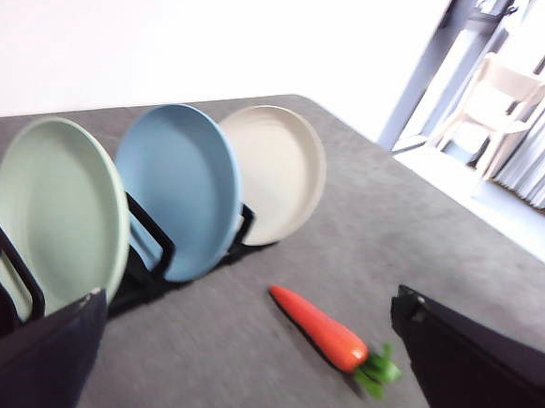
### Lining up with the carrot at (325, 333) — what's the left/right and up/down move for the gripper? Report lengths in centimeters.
right 8.8, then down 24.1

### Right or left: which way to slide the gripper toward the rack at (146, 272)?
left

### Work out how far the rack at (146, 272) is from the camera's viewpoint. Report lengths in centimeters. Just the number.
50.3

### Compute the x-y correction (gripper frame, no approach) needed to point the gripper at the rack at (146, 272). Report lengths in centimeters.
left 12.4, then down 16.7

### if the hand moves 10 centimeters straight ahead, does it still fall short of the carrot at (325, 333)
Yes.

